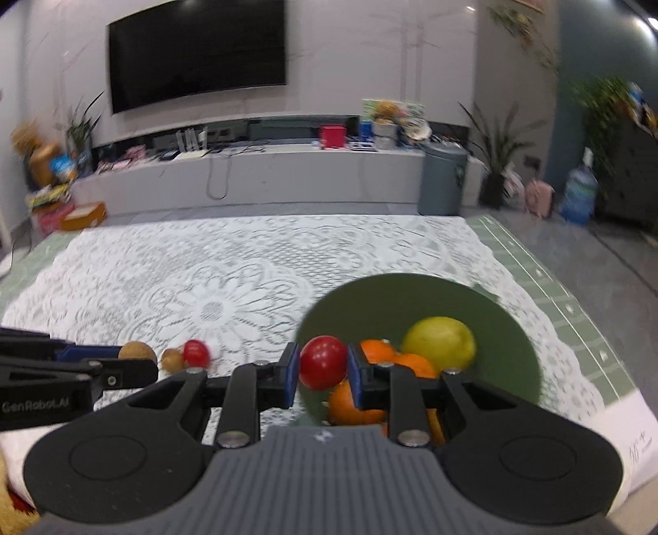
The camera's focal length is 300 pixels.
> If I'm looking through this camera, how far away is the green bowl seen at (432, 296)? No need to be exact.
29 centimetres
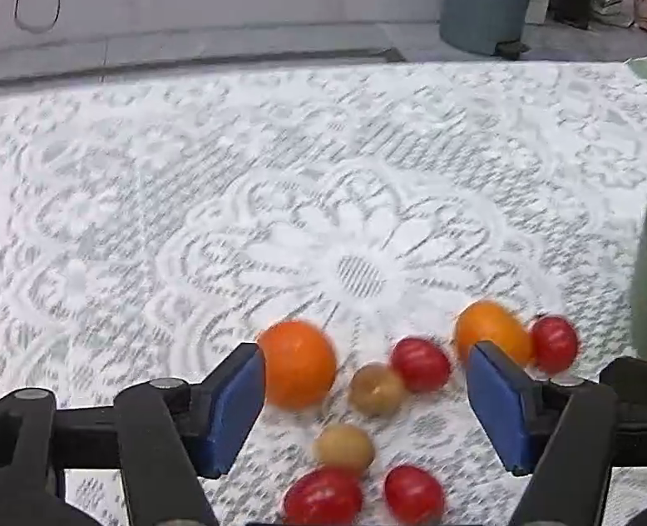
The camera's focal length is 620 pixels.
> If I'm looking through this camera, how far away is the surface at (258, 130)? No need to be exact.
51 centimetres
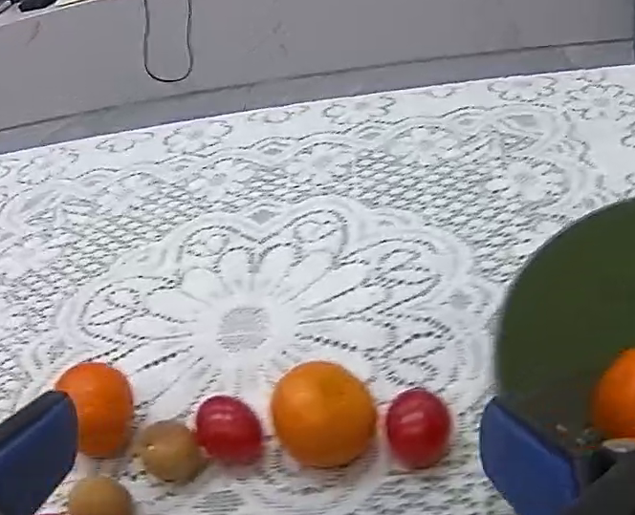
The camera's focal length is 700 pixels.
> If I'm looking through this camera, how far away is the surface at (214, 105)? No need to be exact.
175 centimetres
